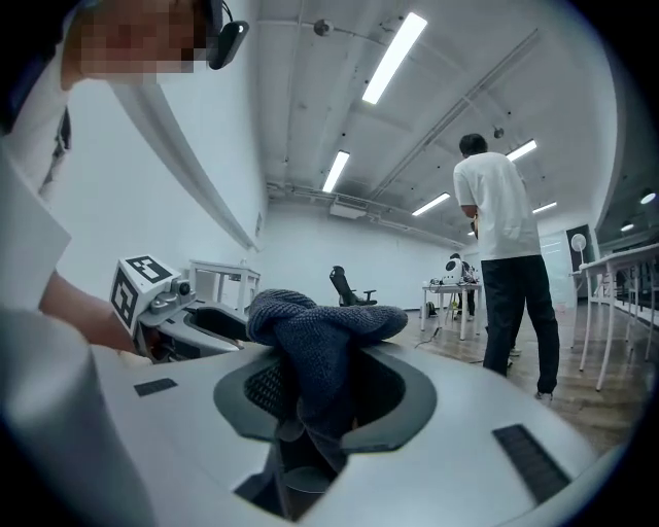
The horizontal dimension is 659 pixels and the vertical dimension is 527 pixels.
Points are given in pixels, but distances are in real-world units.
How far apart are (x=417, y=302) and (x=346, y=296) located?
3.18 m

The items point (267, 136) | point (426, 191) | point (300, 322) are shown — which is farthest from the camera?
point (426, 191)

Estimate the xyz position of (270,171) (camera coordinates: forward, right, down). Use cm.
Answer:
(299.2, -123.1, -194.3)

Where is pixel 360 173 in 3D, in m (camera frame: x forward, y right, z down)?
(3.172, 0.749, -1.960)

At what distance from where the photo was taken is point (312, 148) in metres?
2.58

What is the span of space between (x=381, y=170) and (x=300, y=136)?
1.83 m

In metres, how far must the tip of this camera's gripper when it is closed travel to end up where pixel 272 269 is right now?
3.79

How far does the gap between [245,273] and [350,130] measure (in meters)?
2.75

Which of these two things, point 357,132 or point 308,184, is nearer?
point 357,132

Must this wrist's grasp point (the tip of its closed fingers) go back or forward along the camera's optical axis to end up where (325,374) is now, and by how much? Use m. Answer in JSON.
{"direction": "back", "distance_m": 0.034}

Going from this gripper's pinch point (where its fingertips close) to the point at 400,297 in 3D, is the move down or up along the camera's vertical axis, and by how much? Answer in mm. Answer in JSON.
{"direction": "down", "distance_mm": 1015}

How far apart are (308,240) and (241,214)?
1.96 meters

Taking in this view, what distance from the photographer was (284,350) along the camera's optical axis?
0.239 feet

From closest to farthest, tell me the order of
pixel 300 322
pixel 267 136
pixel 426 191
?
pixel 300 322, pixel 267 136, pixel 426 191

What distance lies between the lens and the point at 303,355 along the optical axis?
0.07 metres

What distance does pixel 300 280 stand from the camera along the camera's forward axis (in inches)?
146.94

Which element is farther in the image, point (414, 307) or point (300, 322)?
point (414, 307)

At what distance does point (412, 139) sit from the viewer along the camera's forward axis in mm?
2183

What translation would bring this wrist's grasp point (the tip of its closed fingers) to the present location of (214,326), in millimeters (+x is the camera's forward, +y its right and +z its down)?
(76, -152, 40)

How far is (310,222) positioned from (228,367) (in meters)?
4.16

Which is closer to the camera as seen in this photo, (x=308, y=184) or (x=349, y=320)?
(x=349, y=320)

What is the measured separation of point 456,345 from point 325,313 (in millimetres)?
2258

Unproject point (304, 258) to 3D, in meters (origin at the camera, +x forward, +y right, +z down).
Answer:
(3.849, -0.574, -0.058)

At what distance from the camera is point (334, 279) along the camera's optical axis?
2.50 meters

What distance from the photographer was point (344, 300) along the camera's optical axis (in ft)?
8.12

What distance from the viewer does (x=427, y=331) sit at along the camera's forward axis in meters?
2.11

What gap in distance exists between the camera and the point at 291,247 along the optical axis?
383.9cm
